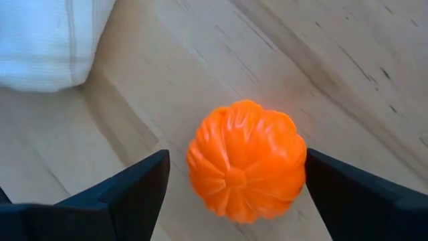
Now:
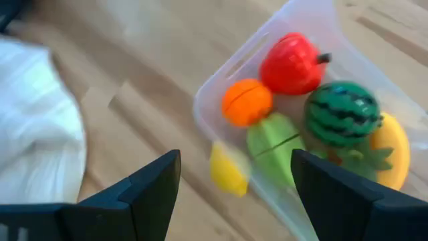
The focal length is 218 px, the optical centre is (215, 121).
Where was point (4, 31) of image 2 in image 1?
out of view
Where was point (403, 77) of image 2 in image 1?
out of view
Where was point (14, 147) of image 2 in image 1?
out of view
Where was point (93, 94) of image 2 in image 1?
out of view
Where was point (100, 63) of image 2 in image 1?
out of view
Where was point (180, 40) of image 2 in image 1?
out of view
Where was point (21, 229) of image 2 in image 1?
on the gripper
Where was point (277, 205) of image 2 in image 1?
out of view
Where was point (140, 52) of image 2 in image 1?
out of view
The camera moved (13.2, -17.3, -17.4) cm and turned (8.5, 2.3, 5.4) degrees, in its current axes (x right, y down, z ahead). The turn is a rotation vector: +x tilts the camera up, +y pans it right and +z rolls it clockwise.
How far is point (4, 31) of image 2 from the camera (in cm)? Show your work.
Match in image 1: out of view, so can't triangulate
Estimated depth: about 35.0 cm
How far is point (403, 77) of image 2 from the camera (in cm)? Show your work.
Match in image 1: out of view, so can't triangulate
Estimated depth: about 22.0 cm
